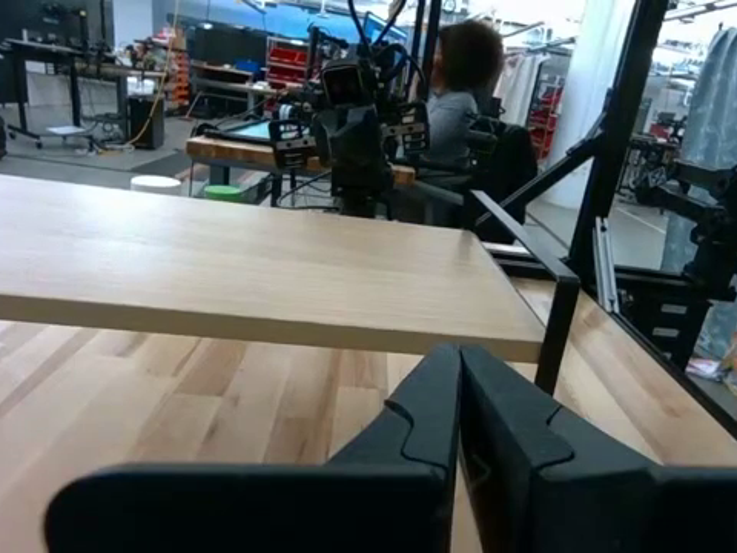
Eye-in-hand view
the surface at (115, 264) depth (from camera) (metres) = 0.26
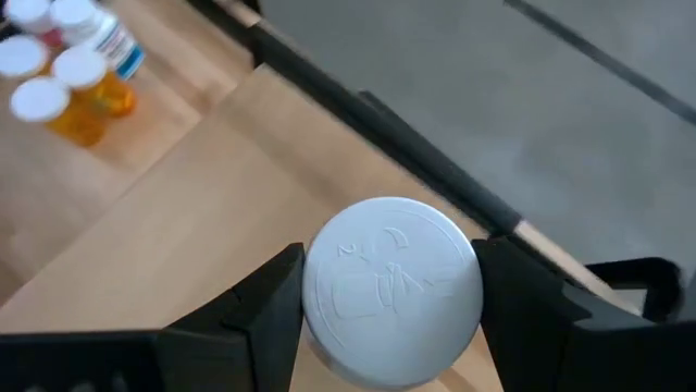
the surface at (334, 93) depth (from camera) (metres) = 0.24
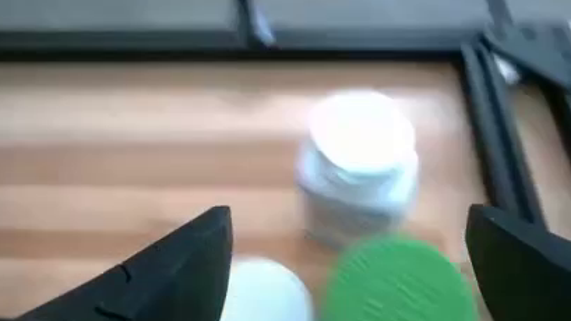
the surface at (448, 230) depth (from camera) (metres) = 0.24
